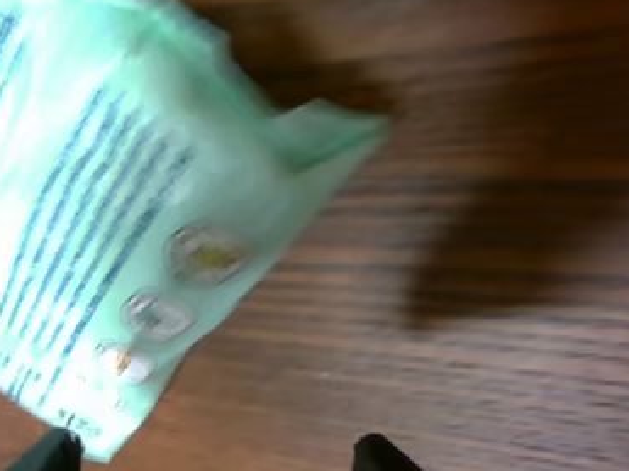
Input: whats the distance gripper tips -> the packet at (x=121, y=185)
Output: 2.0 in.
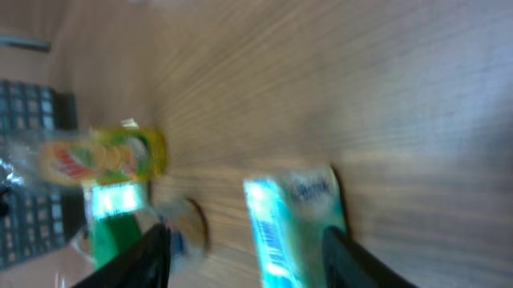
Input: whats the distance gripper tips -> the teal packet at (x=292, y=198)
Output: 1.2 in.
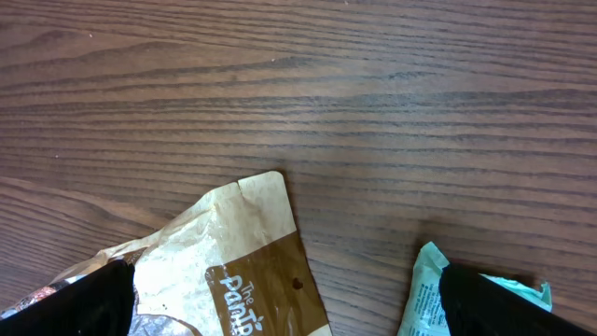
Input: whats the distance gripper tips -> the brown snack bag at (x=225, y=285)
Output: 4.0 in.
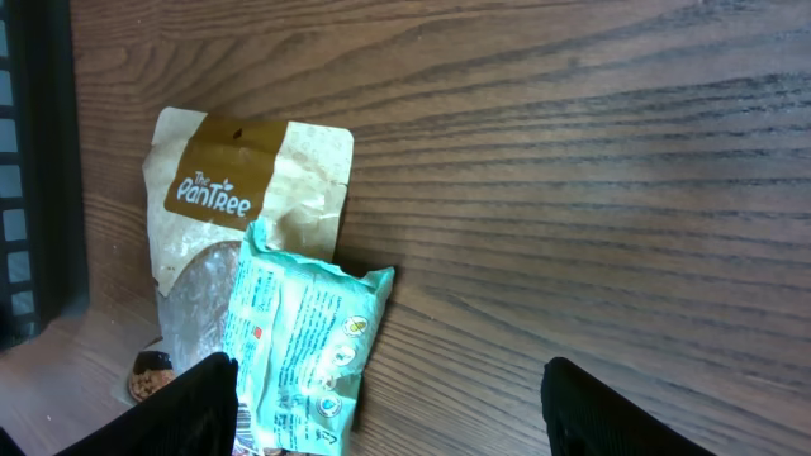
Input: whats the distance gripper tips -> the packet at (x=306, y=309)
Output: 4.0 in.
